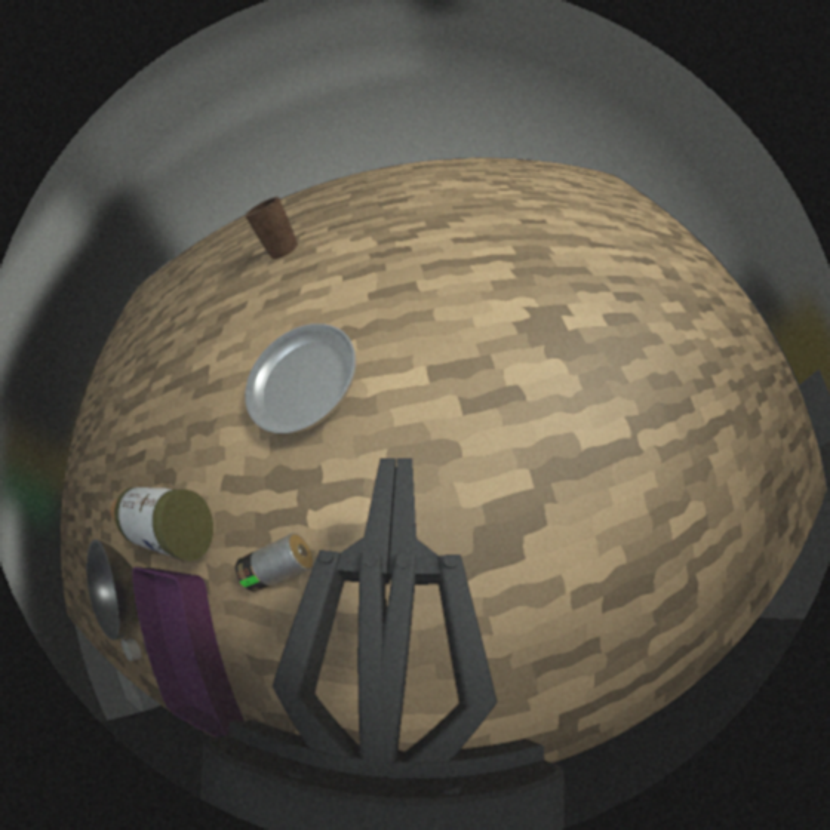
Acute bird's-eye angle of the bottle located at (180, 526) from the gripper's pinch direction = 6°
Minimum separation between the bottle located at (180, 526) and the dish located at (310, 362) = 7.7 centimeters
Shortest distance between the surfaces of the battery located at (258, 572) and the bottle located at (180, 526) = 4.5 centimeters
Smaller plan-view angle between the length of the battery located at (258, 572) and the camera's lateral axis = 29°
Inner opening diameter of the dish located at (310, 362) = 9.7 centimeters
